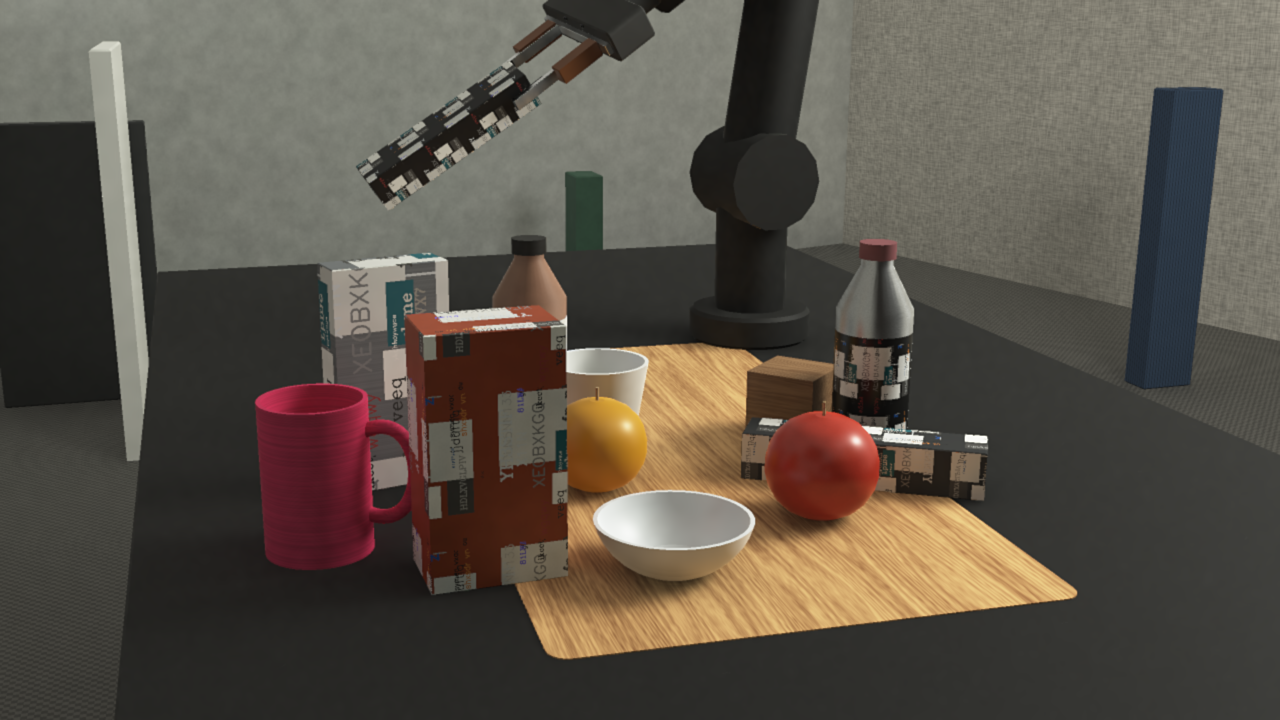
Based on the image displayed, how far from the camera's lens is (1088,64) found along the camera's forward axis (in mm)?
4771

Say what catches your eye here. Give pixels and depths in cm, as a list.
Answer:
- box [446,136]: 134.3 cm
- bowl [673,530]: 96.3 cm

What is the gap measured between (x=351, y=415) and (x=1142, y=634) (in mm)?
518

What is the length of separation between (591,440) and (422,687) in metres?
0.300

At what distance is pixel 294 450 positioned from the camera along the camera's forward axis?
0.901 meters

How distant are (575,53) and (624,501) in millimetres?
567

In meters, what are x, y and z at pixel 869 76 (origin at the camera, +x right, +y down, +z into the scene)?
(0.945, -1.167, 5.677)

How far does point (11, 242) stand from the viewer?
3.434m

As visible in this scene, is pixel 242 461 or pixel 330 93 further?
pixel 330 93

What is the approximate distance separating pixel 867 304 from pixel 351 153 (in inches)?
148.52

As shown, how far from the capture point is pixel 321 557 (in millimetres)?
921

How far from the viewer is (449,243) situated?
4.911 m

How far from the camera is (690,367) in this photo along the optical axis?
4.674 ft

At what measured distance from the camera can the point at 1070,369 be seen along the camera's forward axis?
4.694 feet

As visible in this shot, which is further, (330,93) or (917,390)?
(330,93)

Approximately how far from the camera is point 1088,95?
15.711 ft

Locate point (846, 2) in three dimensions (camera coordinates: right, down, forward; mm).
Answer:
(850, -1472, 5676)

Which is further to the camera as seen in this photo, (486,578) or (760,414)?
(760,414)
